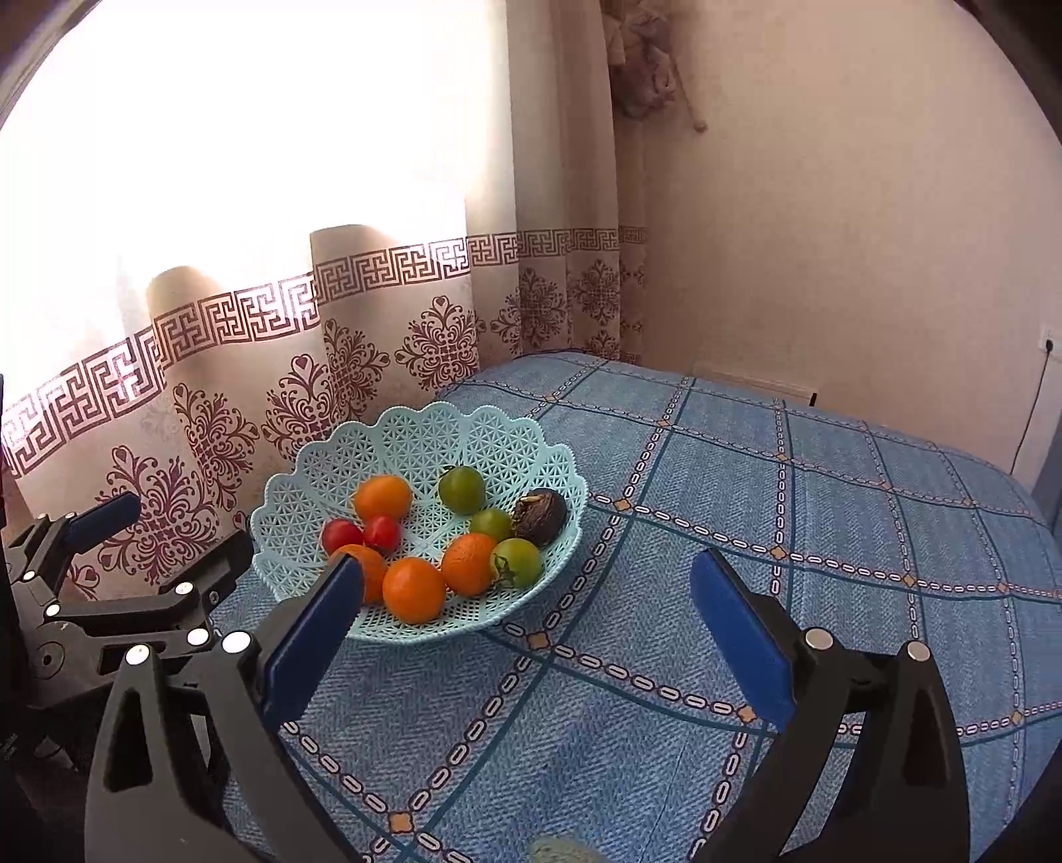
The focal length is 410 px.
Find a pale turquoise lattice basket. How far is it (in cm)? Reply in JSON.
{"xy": [415, 445], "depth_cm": 33.3}
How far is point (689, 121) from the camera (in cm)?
83.5
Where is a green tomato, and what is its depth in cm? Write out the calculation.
Pixel: (514, 558)
Edges: (509, 584), (525, 539)
Size in pixels = sqrt((525 - 509)**2 + (584 - 539)**2) = 48 px
Physical size ~ 2.6 cm
Depth = focal length * physical size / size in pixels = 410 * 2.6 / 48 = 22.2 cm
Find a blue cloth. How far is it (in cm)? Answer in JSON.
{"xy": [599, 720], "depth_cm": 16.7}
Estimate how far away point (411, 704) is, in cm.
17.6
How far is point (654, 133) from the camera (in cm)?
90.4
